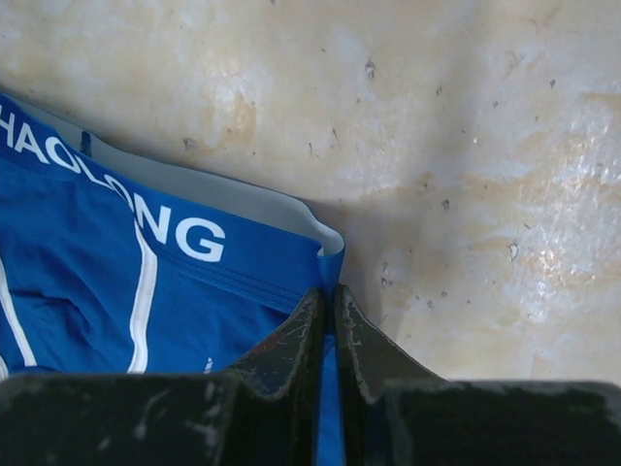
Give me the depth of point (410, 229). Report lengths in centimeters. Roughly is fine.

16

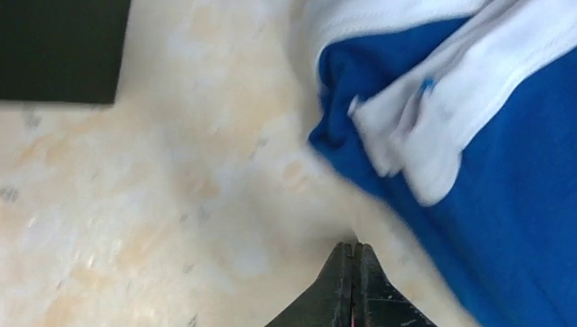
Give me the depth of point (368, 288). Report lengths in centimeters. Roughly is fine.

10

